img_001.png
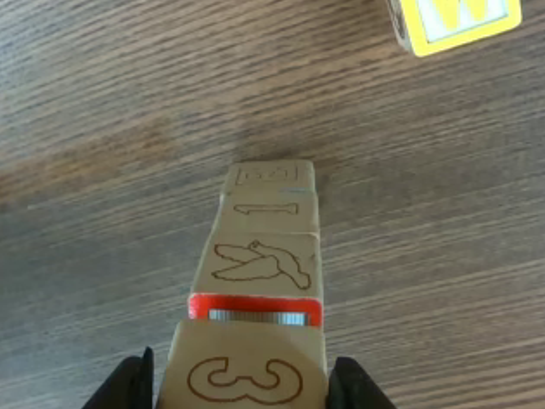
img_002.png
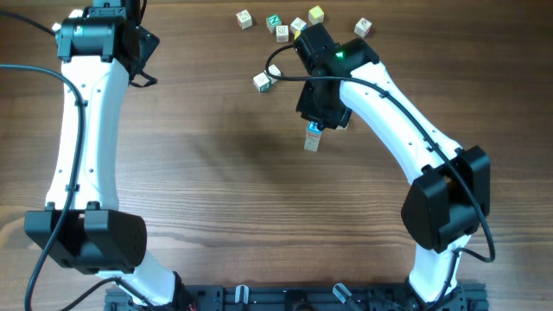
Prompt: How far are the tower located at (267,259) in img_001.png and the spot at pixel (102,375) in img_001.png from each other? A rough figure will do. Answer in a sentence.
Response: It comes to 150 mm.

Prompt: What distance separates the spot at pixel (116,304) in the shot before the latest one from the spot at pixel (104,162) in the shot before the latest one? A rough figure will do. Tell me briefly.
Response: Somewhere around 63 mm.

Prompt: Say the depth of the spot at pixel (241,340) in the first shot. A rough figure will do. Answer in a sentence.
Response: The camera is 107 mm from the spot at pixel (241,340) in the first shot.

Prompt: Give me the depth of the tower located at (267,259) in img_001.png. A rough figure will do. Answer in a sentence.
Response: It's about 137 mm away.

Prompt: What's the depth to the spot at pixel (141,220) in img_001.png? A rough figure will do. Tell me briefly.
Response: Estimated at 219 mm.

